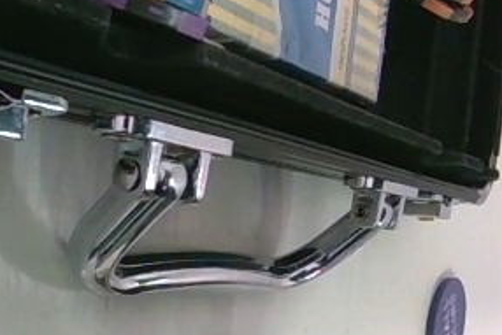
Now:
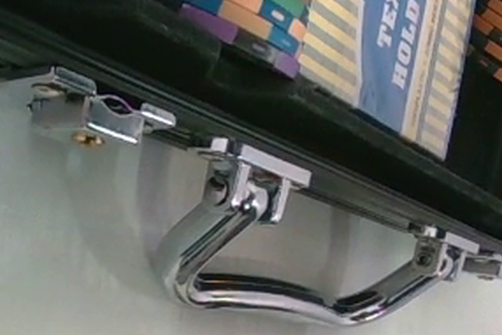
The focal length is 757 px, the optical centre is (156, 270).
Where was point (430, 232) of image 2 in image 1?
[367, 182]
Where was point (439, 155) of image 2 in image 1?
[370, 97]
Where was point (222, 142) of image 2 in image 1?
[126, 121]
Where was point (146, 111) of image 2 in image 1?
[29, 99]
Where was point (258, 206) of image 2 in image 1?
[177, 184]
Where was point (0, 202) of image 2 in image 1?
out of view
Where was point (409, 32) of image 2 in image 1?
out of view
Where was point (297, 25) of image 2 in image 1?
out of view
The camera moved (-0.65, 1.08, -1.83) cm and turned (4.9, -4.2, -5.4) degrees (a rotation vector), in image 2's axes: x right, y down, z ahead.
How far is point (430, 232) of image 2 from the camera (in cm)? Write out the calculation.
In image 1: (367, 182)
Lens distortion: small
With the camera's turn undone = (367, 182) rotated by (-4.9, 4.2, 5.4) degrees = (431, 269)
Shift in y = 269 - 232 = 37 px
Pixels from centre = 269 - 270 = -1 px
Depth = (focal length * move down - pixels from centre * move ahead) / shift = (757 * 1.08 - (-1) * (-1.83)) / 37 = (817.56 - 1.83) / 37 = 815.73 / 37 = 22.0 cm
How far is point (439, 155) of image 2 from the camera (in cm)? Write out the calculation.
In image 1: (370, 97)
Lens distortion: small
With the camera's turn undone = (370, 97) rotated by (-4.9, 4.2, 5.4) degrees = (440, 184)
Shift in y = 184 - 155 = 29 px
Pixels from centre = 184 - 270 = -86 px
Depth = (focal length * move down - pixels from centre * move ahead) / shift = (757 * 1.08 - (-86) * (-1.83)) / 29 = (817.56 - 157.38) / 29 = 660.18 / 29 = 22.8 cm
